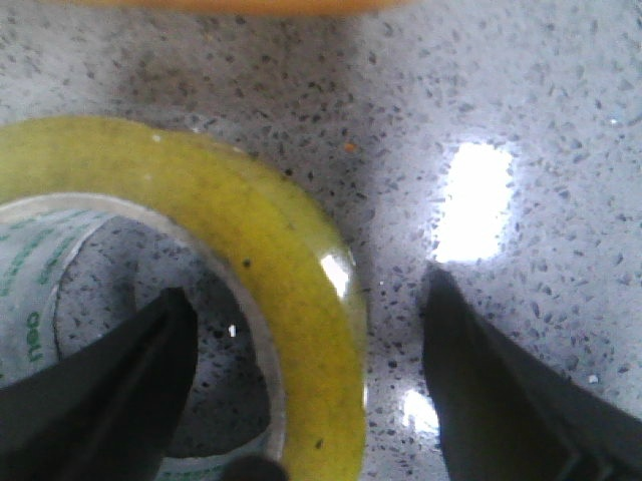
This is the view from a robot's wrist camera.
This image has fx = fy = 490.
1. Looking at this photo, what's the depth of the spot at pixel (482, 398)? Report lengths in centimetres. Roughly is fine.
About 9 centimetres
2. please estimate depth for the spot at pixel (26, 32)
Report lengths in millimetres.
About 144 millimetres
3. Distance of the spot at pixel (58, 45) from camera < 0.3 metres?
Yes
